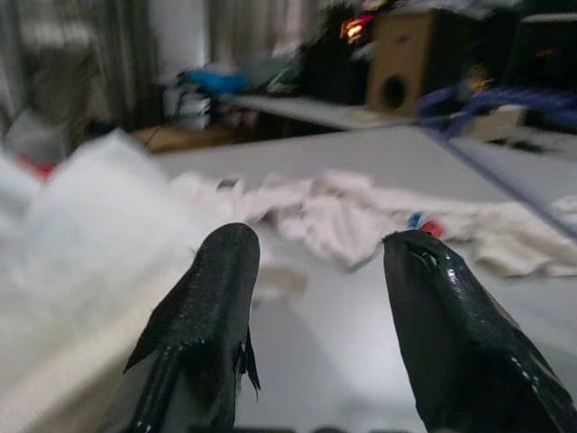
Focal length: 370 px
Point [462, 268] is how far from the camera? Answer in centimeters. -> 7.4
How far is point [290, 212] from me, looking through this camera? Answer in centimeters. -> 42.4
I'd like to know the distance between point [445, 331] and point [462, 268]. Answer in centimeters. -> 1.4
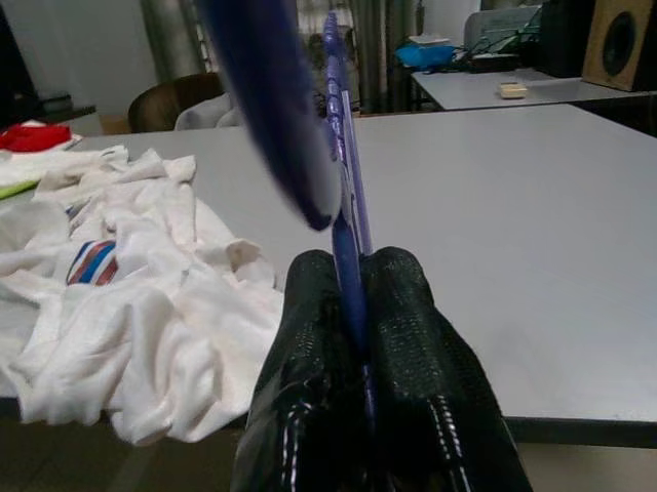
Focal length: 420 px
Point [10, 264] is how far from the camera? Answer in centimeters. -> 31.1
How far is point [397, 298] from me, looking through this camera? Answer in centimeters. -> 7.2
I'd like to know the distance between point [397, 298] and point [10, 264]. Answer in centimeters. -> 34.6
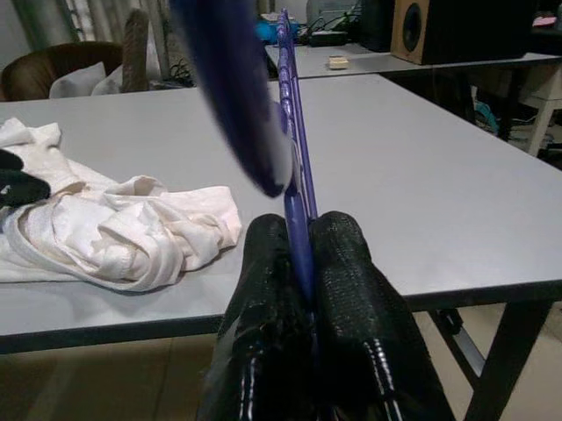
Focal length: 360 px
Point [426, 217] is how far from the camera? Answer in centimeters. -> 31.4
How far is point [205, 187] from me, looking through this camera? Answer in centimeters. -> 36.3
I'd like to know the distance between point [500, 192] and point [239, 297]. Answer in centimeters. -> 35.7
